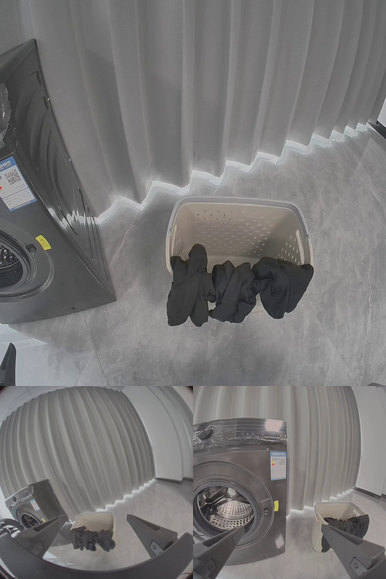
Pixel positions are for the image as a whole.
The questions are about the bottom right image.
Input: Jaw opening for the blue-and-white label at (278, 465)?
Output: 2.4 inches or so.
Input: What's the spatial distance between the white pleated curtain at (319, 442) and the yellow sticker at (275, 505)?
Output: Around 34.7 inches.
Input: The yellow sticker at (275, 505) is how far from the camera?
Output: The depth is 14.3 inches.
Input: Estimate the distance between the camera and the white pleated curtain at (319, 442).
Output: The depth is 32.8 inches.
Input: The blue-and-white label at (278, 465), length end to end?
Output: Maybe 4.3 inches.
